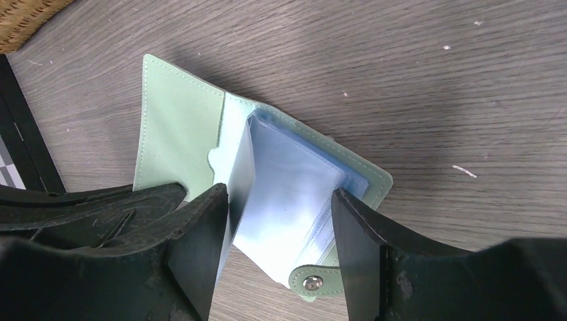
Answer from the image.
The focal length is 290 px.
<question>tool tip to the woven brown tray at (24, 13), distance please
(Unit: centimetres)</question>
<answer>25.7 cm.</answer>
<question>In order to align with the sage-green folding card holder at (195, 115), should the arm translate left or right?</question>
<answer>Left.</answer>
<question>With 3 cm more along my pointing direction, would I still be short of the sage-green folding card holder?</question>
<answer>Yes.</answer>
